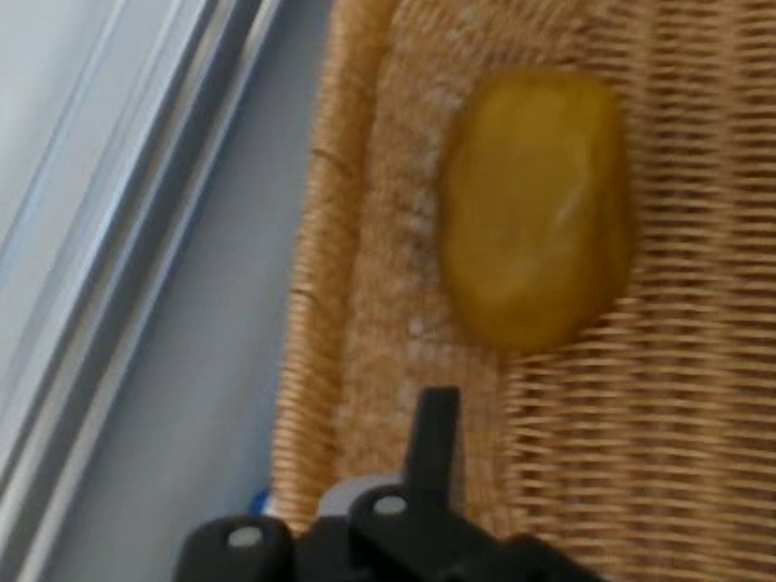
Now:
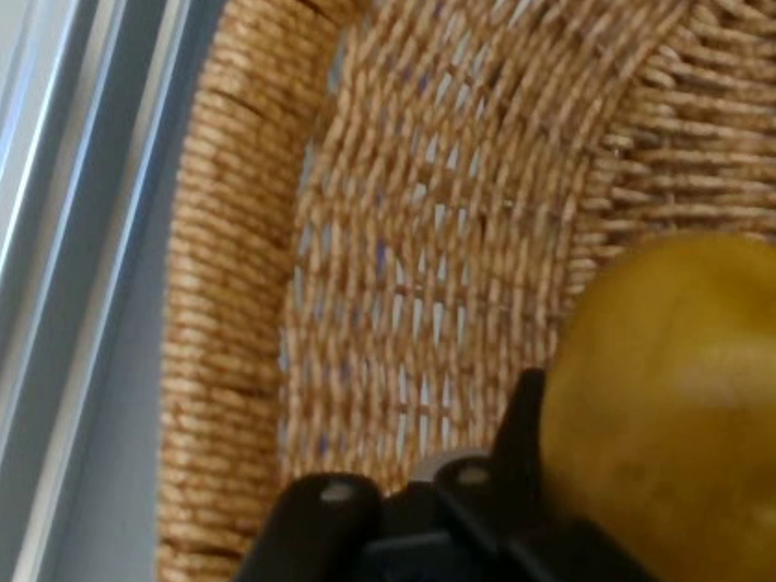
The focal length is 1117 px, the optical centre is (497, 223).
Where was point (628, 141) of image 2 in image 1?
[579, 23]
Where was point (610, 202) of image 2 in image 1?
[563, 57]
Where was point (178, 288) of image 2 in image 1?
[333, 36]
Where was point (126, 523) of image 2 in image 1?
[216, 294]
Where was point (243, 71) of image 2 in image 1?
out of view
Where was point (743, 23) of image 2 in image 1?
out of view
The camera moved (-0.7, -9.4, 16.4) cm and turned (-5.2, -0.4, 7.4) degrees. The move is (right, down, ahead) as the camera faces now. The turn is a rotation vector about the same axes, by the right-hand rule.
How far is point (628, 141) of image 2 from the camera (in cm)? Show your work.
In image 1: (579, 23)
Lens distortion: small
Without the rotation = (579, 23) rotated by (5.2, 0.4, -7.4) degrees = (555, -93)
Shift in y = -93 - 141 = -234 px
Pixels from centre = -93 - 223 = -316 px
Depth = (focal length · move down - pixels from centre · move ahead) / shift = (1117 · (-9.4) - (-316) · 16.4) / (-234) = (-10499.8 - (-5182.4)) / (-234) = -5317.4 / (-234) = 22.7 cm
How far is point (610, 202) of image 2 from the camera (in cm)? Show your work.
In image 1: (563, 57)
Lens distortion: small
Without the rotation = (563, 57) rotated by (5.2, 0.4, -7.4) degrees = (543, -56)
Shift in y = -56 - 202 = -258 px
Pixels from centre = -56 - 223 = -279 px
Depth = (focal length · move down - pixels from centre · move ahead) / shift = (1117 · (-9.4) - (-279) · 16.4) / (-258) = (-10499.8 - (-4575.6)) / (-258) = -5924.2 / (-258) = 23.0 cm
